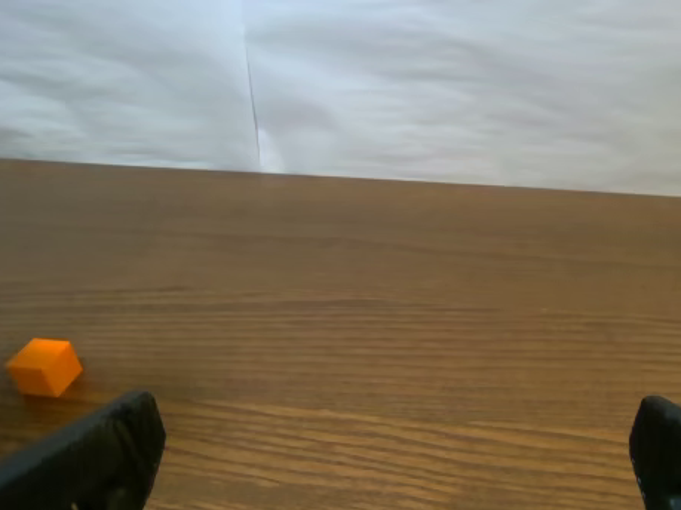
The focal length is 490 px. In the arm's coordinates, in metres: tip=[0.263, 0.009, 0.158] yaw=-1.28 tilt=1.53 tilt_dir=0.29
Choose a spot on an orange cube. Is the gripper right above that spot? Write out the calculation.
Orange cube: pixel (43, 368)
Spot straight below the gripper: below the image
Gap right in the image ≈ -0.226 m
Gap up in the image ≈ 0.158 m
Image right, in the arm's axes = (cos(yaw), sin(yaw)) = (cos(-1.28), sin(-1.28)) = (0.287, -0.958)
Image up, in the arm's axes = (-sin(yaw), cos(yaw)) = (0.958, 0.287)
Move = gap right × image right + gap up × image up = -0.226 × (0.287, -0.958) + 0.158 × (0.958, 0.287) = (0.087, 0.262) m
Target = tip + move = (0.263, 0.009) + (0.087, 0.262) = (0.350, 0.271) m
Length of the move = √(0.087² + 0.262²) = 0.276 m
Lined up (within 0.02 m)? 0.276 ≥ 0.02, so no
